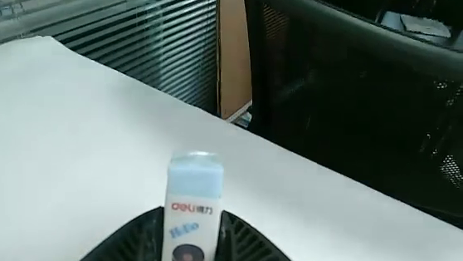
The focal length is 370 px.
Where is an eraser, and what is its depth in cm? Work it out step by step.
Pixel: (192, 208)
Edge pixels: (164, 237), (217, 241)
Size in the image = √((217 − 164)² + (241 − 237)²) = 53 px
Actual size ≈ 1.8 cm
Distance from the camera = focal length × actual size / size in the image = 370 × 1.8 / 53 = 12.6 cm
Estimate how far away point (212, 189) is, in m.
0.12
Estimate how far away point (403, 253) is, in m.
0.37
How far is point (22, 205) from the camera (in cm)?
37.6
